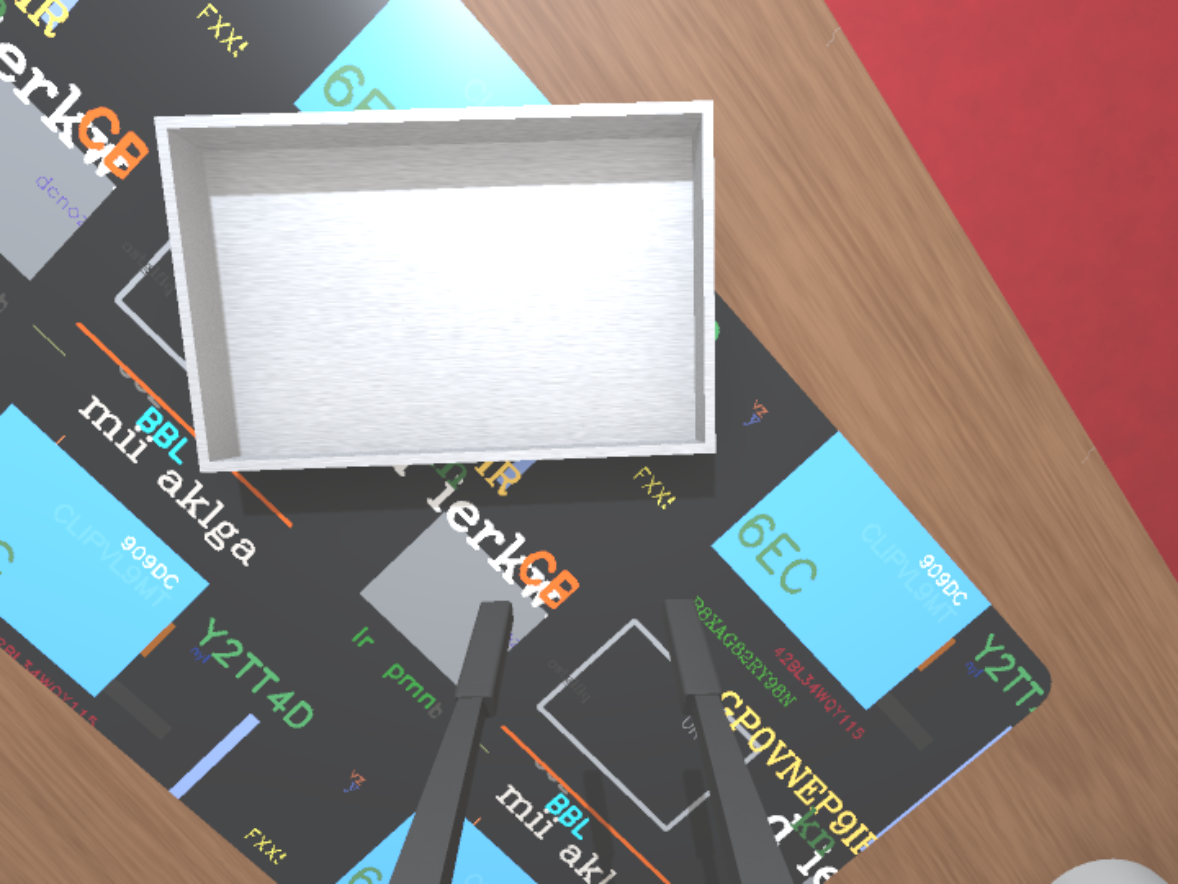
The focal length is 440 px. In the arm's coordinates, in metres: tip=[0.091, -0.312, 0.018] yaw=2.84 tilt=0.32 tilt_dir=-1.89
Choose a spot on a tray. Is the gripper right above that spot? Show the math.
Tray: pixel (444, 284)
Spot straight below the gripper: (585, 510)
Gap right in the image ≈ -0.068 m
Gap up in the image ≈ 0.115 m
Image right, in the arm's axes = (cos(yaw), sin(yaw)) = (cos(2.84), sin(2.84)) = (-0.955, 0.297)
Image up, in the arm's axes = (-sin(yaw), cos(yaw)) = (-0.297, -0.955)
Move = gap right * image right + gap up * image up = -0.068 * (-0.955, 0.297) + 0.115 * (-0.297, -0.955) = (0.031, -0.130) m
New position = tip + move = (0.091, -0.312) + (0.031, -0.130) = (0.122, -0.442) m
Length of the move = sqrt(0.031^2 + (-0.130)^2) = 0.134 m
Lined up (within 0.02 m)? 0.134 >= 0.02, so no
